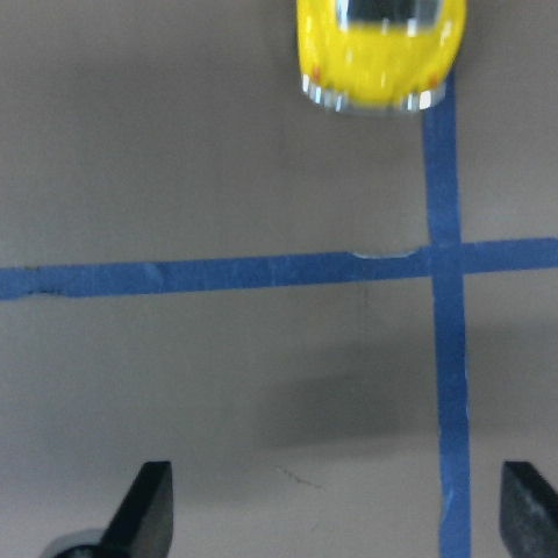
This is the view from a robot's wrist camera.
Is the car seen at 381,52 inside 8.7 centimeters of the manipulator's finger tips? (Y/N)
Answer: N.
